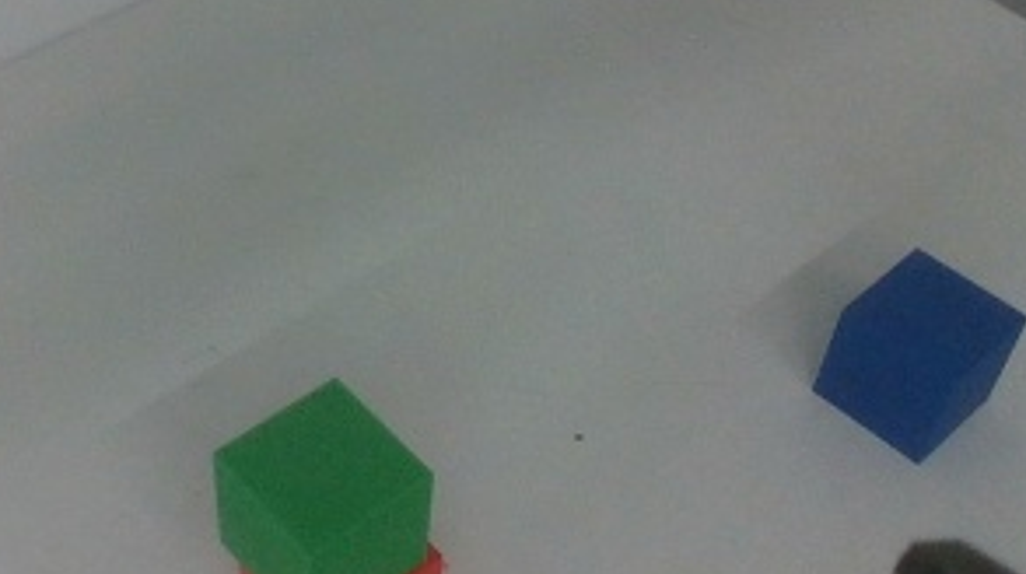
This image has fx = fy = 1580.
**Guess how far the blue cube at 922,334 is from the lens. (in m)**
0.593 m from the camera.

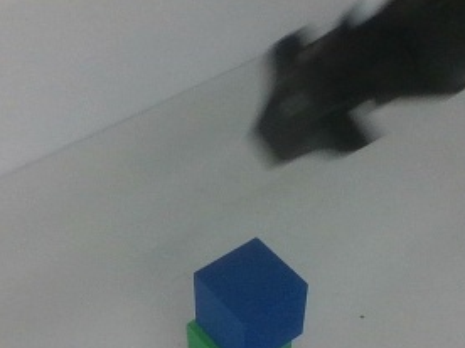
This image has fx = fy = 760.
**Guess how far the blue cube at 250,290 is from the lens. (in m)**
0.460 m from the camera.

